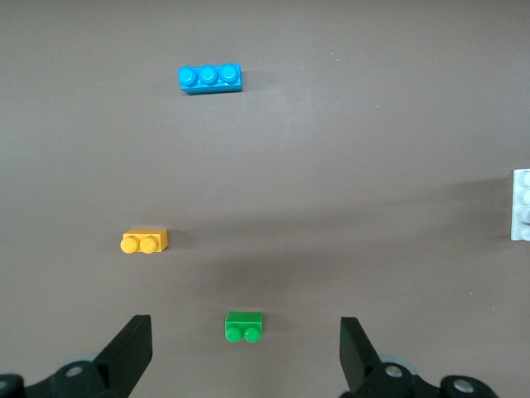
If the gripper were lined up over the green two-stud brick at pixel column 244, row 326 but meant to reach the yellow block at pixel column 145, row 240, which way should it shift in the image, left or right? left
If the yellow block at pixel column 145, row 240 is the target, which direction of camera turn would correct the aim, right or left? left
